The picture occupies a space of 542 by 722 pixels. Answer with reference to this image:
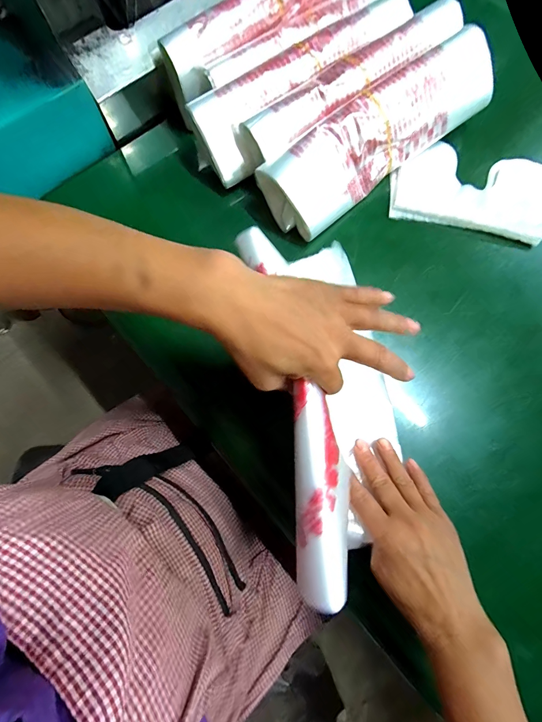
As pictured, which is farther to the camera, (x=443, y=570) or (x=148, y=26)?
(x=148, y=26)

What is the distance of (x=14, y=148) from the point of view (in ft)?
1.178

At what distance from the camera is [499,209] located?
399mm

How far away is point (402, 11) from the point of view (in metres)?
0.401

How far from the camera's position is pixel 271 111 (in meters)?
0.366

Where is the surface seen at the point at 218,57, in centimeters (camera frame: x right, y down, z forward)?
(-6.1, -35.7, 38.2)

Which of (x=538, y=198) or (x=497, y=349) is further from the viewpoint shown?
(x=538, y=198)

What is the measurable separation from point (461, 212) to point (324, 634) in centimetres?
97.3

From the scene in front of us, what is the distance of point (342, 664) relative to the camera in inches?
28.91

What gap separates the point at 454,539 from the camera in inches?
10.78

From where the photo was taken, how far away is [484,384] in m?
0.362

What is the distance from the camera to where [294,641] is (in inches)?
16.05

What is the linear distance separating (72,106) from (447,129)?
43.5 centimetres

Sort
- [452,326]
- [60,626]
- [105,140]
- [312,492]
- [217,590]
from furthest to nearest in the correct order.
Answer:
[105,140] → [452,326] → [217,590] → [312,492] → [60,626]

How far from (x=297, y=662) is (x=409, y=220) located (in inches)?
43.10

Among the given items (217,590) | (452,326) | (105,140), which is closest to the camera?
(217,590)

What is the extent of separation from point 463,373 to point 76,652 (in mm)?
396

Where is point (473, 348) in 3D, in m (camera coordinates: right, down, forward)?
(0.229, -0.014, 0.368)

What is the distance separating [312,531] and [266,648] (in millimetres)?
279

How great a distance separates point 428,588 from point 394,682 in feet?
1.635

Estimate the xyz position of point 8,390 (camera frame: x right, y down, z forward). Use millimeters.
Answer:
(-827, 92, 1025)

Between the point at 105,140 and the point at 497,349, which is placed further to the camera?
the point at 105,140

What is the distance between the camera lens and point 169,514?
350mm
